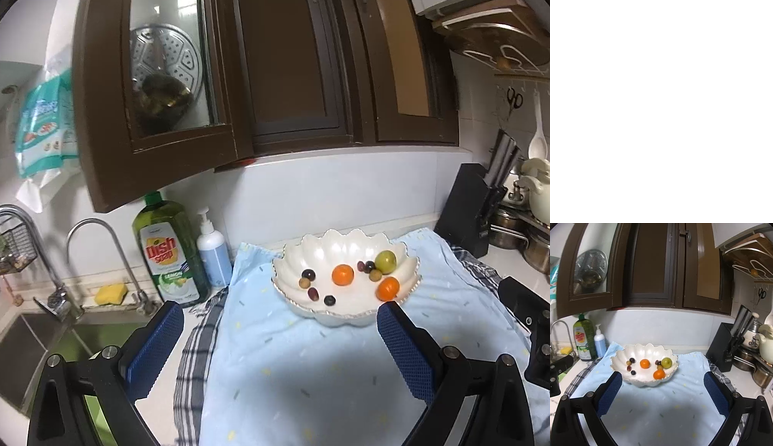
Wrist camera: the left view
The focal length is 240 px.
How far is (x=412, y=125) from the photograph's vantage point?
55.1 cm

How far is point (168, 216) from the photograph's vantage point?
39.1 cm

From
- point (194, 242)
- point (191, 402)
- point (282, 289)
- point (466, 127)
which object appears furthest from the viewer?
point (466, 127)

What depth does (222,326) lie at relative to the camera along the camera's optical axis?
386 millimetres

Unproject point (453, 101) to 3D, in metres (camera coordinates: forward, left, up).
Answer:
(0.529, -0.579, 0.411)

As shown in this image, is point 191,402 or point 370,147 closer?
point 191,402

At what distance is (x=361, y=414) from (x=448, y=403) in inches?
10.14

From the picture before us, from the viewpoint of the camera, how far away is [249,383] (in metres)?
0.276

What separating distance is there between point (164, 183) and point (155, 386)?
31.7cm

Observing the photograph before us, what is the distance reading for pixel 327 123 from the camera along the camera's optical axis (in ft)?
2.004

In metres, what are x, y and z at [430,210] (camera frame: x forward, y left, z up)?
(0.587, -0.461, 0.042)

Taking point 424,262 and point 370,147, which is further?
point 370,147

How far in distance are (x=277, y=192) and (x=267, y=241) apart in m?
0.121

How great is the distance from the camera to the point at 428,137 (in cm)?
57.1

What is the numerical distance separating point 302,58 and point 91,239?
0.747 meters

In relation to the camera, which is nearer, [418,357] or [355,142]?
[418,357]

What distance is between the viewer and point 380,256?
442 mm

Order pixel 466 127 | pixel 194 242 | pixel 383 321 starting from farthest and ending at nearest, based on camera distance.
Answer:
pixel 466 127 → pixel 194 242 → pixel 383 321

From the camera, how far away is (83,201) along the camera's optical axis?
44.3cm

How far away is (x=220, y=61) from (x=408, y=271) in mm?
537

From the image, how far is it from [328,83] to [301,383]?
2.271 feet

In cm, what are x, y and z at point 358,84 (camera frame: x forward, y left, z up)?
(50.0, -21.1, 35.8)

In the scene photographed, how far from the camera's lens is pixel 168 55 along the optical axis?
1.144ft
